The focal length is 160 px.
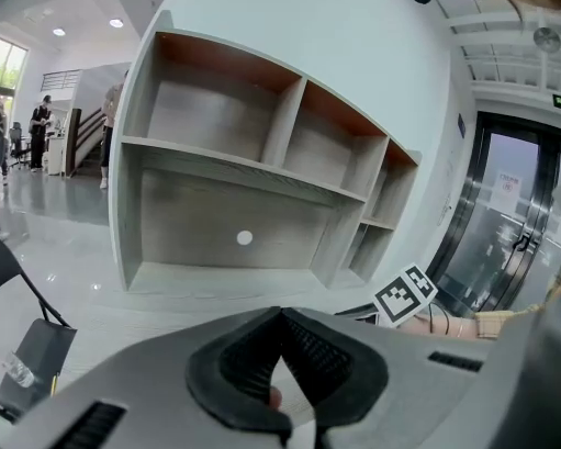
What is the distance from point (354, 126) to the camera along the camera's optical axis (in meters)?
0.458

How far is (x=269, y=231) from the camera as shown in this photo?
1.788 feet

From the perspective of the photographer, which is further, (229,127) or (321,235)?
(321,235)

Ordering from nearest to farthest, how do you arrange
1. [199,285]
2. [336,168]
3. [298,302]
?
[199,285] < [298,302] < [336,168]

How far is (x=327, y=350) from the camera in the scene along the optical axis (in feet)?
0.199

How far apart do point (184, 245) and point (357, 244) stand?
72.2cm

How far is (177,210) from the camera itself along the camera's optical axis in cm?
40.6

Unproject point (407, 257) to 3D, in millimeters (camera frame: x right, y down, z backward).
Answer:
(1065, 271, -1170)

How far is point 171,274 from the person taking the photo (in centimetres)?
40.8

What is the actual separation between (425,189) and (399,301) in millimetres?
1116

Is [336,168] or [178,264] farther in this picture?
[336,168]

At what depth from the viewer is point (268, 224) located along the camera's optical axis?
0.534 meters

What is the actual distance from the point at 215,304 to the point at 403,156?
2.610ft

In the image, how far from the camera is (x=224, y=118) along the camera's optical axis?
0.368m

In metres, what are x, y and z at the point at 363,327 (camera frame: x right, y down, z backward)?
(0.038, 0.047, -0.063)

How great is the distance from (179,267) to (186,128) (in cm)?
38.9

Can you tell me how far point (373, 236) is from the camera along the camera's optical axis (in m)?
0.703

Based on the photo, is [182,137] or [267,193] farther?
[267,193]

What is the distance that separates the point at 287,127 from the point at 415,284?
0.360 m

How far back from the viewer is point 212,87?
325 millimetres

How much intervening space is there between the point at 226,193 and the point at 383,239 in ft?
2.170

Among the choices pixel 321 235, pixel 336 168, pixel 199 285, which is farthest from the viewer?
pixel 321 235

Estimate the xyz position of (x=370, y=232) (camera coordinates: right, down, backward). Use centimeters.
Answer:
(42.2, 3.5, -71.9)
